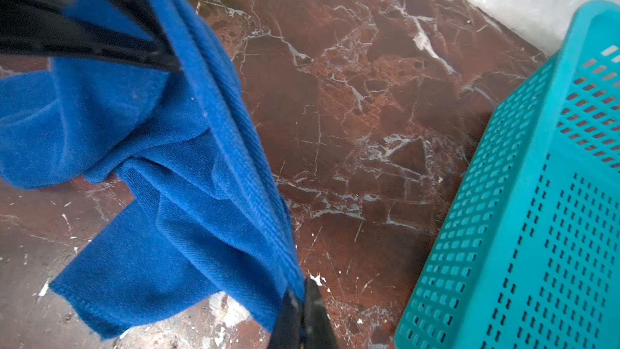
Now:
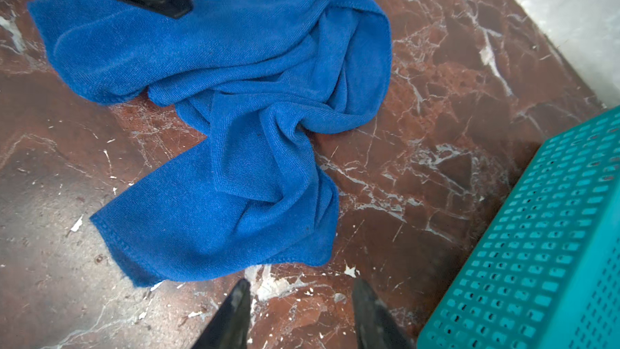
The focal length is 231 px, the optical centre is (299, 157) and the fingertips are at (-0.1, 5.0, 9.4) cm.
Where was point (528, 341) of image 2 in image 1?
[461, 316]
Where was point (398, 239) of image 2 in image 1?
[360, 238]
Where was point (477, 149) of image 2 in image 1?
[427, 132]
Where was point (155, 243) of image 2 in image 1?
[116, 294]
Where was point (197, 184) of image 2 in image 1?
[148, 228]
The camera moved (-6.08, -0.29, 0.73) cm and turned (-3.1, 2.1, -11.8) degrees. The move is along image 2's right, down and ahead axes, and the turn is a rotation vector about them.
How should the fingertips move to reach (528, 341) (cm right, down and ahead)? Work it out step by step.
Match in image 1: (461, 316)
Lens distortion: small
Corrected for the turn = (461, 316) rotated by (3.1, -2.1, 11.8) degrees = (411, 322)
Disparity in x = 411 - 528 = -117 px
Pixels from centre = 411 - 299 = 112 px
Depth = (focal length * move right - pixels from centre * move ahead) / disparity = (231 * (-6.08) - 112 * 0.73) / (-117) = (-1404.48 - 81.76) / (-117) = -1486.24 / (-117) = 12.7 cm
Right of the camera ~ 12.7 cm
Down from the camera ~ 9.5 cm
From the fingertips = (right, down, depth) - fingertips = (12.7, 9.5, 12.7) - (-0.1, 5.0, 9.4) = (12.8, 4.5, 3.3) cm
Would the fingertips close on that exact spot? no
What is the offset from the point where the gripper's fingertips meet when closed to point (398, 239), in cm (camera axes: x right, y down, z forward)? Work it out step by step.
Match in image 1: (360, 238)
Lens distortion: small
Corrected for the turn = (360, 238) rotated by (3.1, -2.1, 11.8) degrees = (334, 233)
Disparity in x = 334 - 398 = -64 px
Pixels from centre = 334 - 299 = 35 px
Depth = (focal length * move right - pixels from centre * move ahead) / disparity = (231 * (-6.08) - 35 * 0.73) / (-64) = (-1404.48 - 25.55) / (-64) = -1430.03 / (-64) = 22.3 cm
Right of the camera ~ 9.6 cm
Down from the camera ~ 7.4 cm
From the fingertips = (right, down, depth) - fingertips = (9.6, 7.4, 22.3) - (-0.1, 5.0, 9.4) = (9.7, 2.4, 12.9) cm
Would the fingertips close on that exact spot? no
